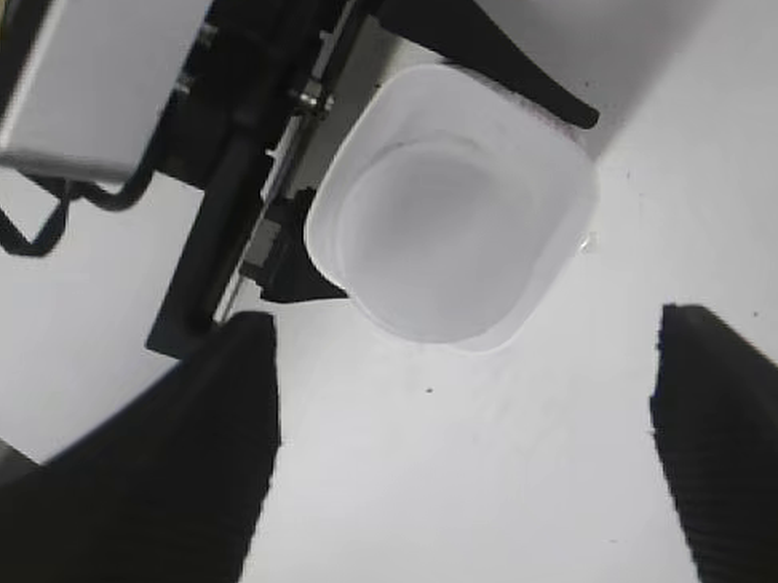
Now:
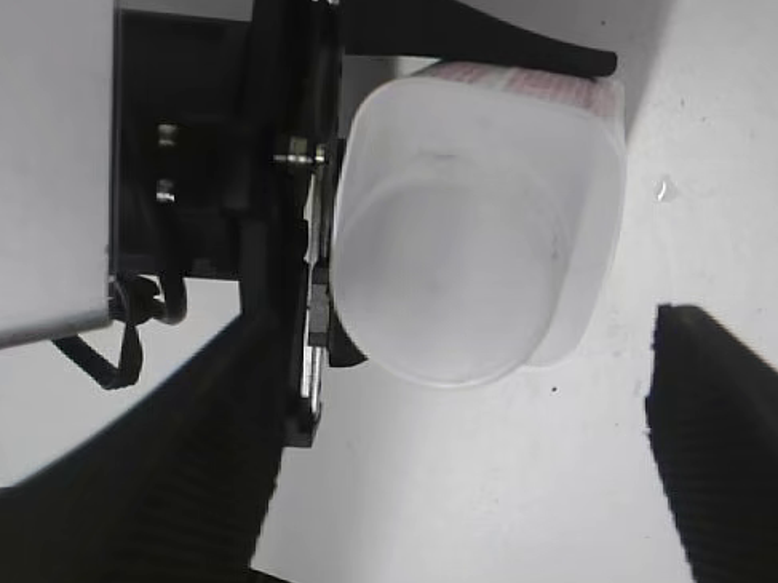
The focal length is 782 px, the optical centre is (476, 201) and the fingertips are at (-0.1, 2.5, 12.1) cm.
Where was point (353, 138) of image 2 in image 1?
[378, 99]
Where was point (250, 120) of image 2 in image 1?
[280, 50]
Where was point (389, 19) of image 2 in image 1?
[429, 11]
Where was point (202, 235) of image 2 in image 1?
[191, 136]
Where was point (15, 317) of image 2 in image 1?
[52, 146]
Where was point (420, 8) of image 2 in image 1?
[459, 11]
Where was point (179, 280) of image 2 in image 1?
[150, 172]
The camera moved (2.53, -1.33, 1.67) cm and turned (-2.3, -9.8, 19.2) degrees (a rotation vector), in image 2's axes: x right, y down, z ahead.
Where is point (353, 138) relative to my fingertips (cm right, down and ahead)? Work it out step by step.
Same point in image 1: (378, 99)
Lens distortion: small
Without the rotation = (378, 99) rotated by (2.3, 9.8, -19.2) degrees = (477, 84)
Disparity in x = 477 - 353 = 124 px
Pixels from centre = 477 - 476 = 1 px
Depth = (focal length * move right - pixels from centre * move ahead) / disparity = (782 * 2.53 - 1 * 1.67) / 124 = (1978.46 - 1.67) / 124 = 1976.79 / 124 = 15.9 cm
Right of the camera = (x - centre x) * depth / focal length = (353 - 476) * 15.9 / 782 = -2.5 cm
Down from the camera = (y - centre y) * depth / focal length = (138 - 201) * 15.9 / 782 = -1.3 cm
From the fingertips = (right, down, depth) - fingertips = (-2.5, -1.3, 15.9) - (-0.1, 2.5, 12.1) = (-2.4, -3.8, 3.8) cm
Between the fingers? no
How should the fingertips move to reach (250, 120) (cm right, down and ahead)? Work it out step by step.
Same point in image 1: (280, 50)
Lens distortion: small
Without the rotation = (280, 50) rotated by (2.3, 9.8, -19.2) degrees = (372, 73)
Disparity in x = 372 - 250 = 122 px
Pixels from centre = 372 - 476 = -104 px
Depth = (focal length * move right - pixels from centre * move ahead) / disparity = (782 * 2.53 - (-104) * 1.67) / 122 = (1978.46 - (-173.68)) / 122 = 2152.14 / 122 = 17.6 cm
Right of the camera = (x - centre x) * depth / focal length = (250 - 476) * 17.6 / 782 = -5.1 cm
Down from the camera = (y - centre y) * depth / focal length = (120 - 201) * 17.6 / 782 = -1.8 cm
From the fingertips = (right, down, depth) - fingertips = (-5.1, -1.8, 17.6) - (-0.1, 2.5, 12.1) = (-5.0, -4.3, 5.5) cm
Between the fingers? no
